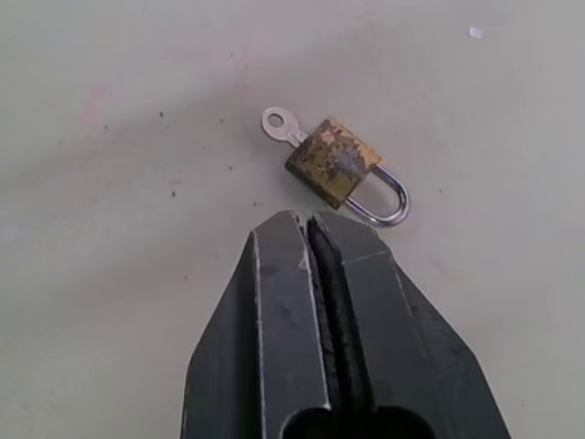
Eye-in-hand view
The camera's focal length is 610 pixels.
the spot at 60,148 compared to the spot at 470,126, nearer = The spot at 60,148.
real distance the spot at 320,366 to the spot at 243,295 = 13 mm.
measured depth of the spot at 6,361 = 147 mm.
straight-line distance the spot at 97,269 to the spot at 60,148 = 40 mm.
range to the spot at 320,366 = 64 mm.
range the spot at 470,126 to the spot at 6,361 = 162 mm.
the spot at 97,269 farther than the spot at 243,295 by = 91 mm.
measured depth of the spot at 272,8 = 214 mm.
